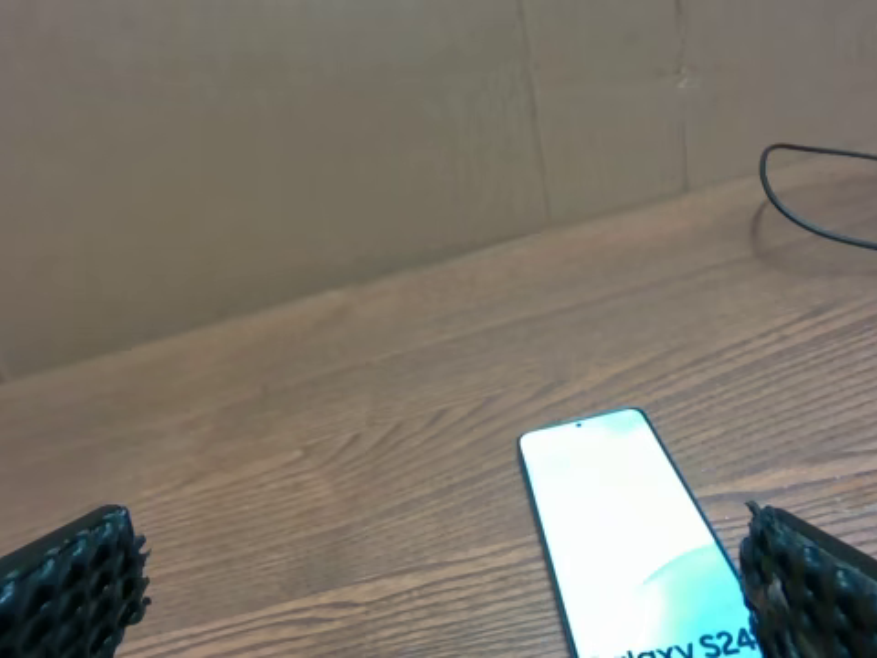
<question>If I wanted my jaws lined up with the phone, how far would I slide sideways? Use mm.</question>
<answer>right by 95 mm</answer>
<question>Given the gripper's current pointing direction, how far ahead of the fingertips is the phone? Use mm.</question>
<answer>117 mm</answer>
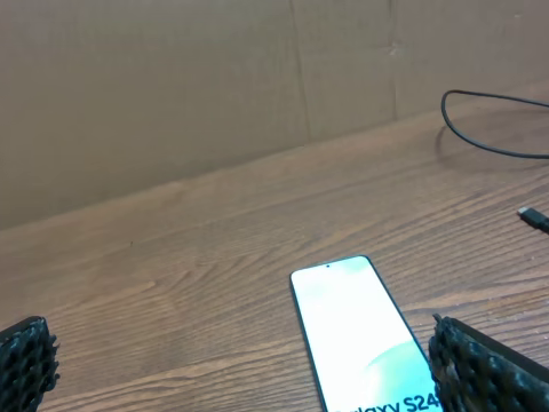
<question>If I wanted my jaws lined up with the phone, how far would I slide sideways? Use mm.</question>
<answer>right by 96 mm</answer>
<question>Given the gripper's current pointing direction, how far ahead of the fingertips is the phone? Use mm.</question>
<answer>113 mm</answer>
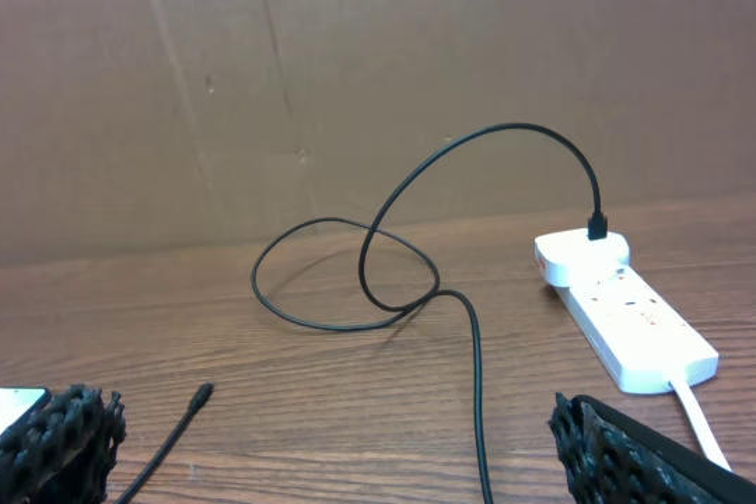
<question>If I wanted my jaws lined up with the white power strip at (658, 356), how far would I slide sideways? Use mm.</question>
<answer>right by 209 mm</answer>
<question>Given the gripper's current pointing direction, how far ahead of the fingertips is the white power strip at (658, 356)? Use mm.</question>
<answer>175 mm</answer>
